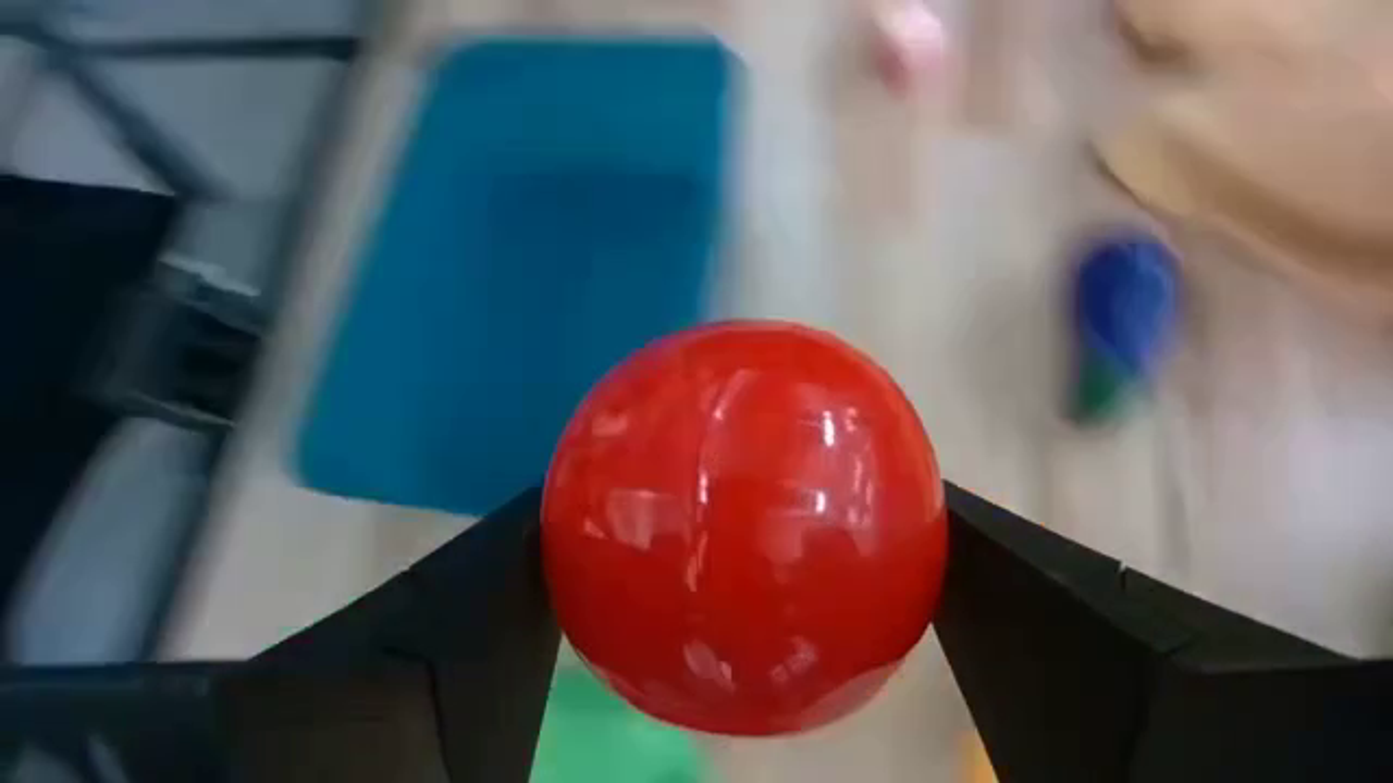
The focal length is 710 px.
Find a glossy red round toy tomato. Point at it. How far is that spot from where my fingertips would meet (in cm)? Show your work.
Where the fingertips would meet: pixel (761, 510), depth ≈ 10.9 cm
Glossy red round toy tomato: pixel (747, 518), depth ≈ 8.1 cm
Ahead = object depth - fingertip depth = 8.1 - 10.9 = -2.8 cm
Right of the fingertips ≈ -0.4 cm
Down from the fingertips ≈ -0.4 cm
Straight-line distance = √(ahead² + right² + down²) = √((-2.8)² + (-0.4)² + (-0.4)²) = 2.9 cm
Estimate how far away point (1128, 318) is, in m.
0.24
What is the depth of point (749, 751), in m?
0.24
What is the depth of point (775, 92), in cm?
33.0
